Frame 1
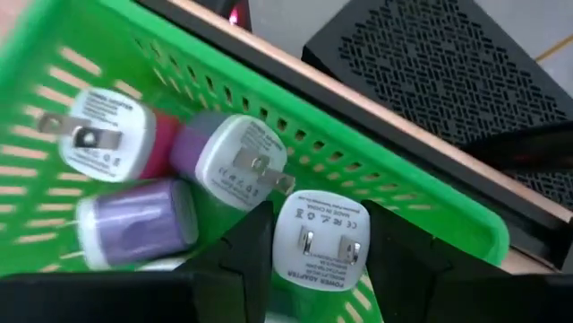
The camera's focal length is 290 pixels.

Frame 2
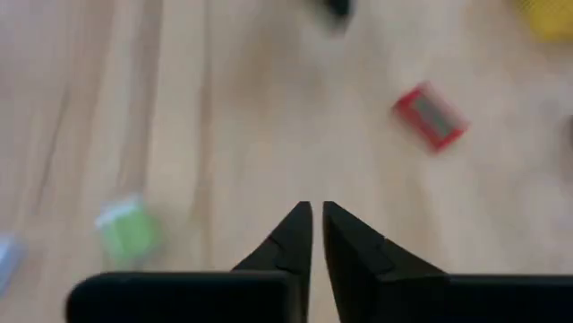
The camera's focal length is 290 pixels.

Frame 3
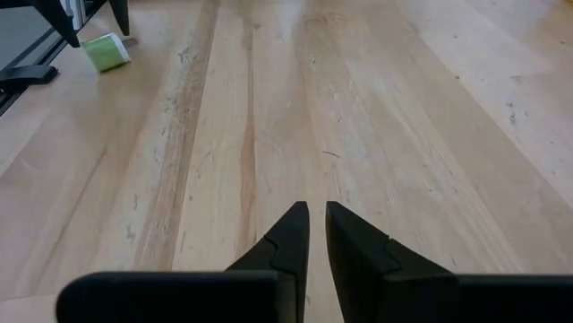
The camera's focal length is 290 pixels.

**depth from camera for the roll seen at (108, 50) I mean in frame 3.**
29.9 cm

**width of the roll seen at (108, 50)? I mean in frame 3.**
3.6 cm

